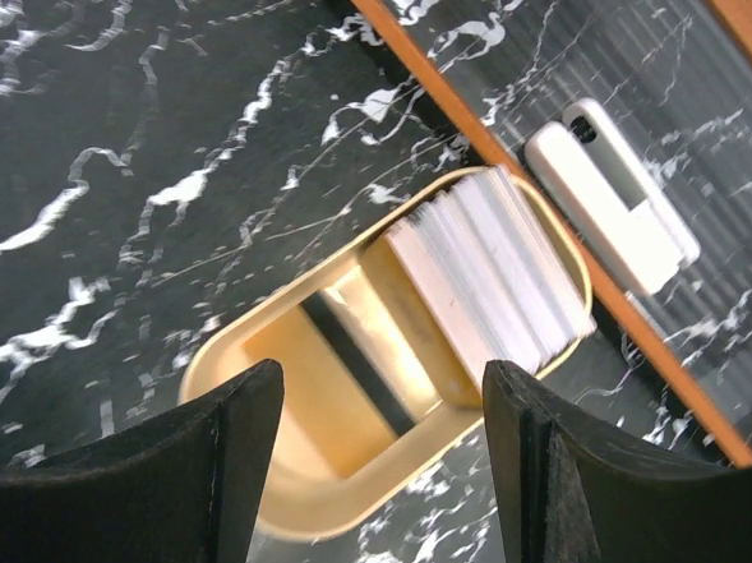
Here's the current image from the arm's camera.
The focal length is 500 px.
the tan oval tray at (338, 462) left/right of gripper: Left.
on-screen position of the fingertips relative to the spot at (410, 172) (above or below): Below.
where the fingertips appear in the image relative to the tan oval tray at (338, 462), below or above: Above.
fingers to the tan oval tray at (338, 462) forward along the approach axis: 0.8 inches.
